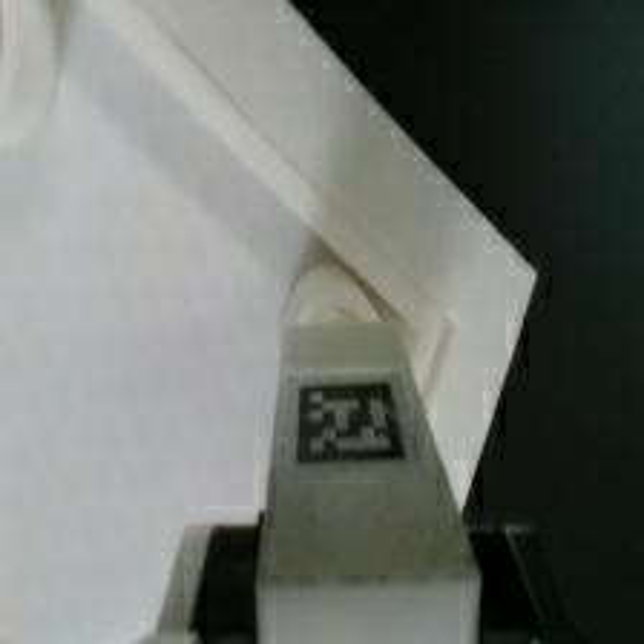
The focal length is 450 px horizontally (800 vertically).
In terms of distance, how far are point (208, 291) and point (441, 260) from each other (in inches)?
3.08

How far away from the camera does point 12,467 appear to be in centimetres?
15.4

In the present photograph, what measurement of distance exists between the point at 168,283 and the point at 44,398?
0.05 meters

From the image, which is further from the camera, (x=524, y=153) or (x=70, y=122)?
(x=524, y=153)

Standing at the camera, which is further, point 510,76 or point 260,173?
point 510,76

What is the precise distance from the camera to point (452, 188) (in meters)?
0.14

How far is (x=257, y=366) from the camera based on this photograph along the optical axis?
0.16 metres

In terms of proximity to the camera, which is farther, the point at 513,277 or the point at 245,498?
the point at 245,498

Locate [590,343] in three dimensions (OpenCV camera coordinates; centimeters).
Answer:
(10.4, 0.6, 18.0)

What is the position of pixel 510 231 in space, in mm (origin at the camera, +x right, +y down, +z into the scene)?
(69, -18, 170)

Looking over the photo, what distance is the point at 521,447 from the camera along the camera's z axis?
0.18 meters

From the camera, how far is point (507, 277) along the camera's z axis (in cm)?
14.3

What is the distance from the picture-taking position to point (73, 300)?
151mm

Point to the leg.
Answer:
(357, 432)

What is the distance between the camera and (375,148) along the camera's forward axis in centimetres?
13.3

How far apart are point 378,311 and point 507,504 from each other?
0.269ft

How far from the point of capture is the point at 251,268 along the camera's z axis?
0.16 metres

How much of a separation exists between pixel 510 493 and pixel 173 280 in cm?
13.7
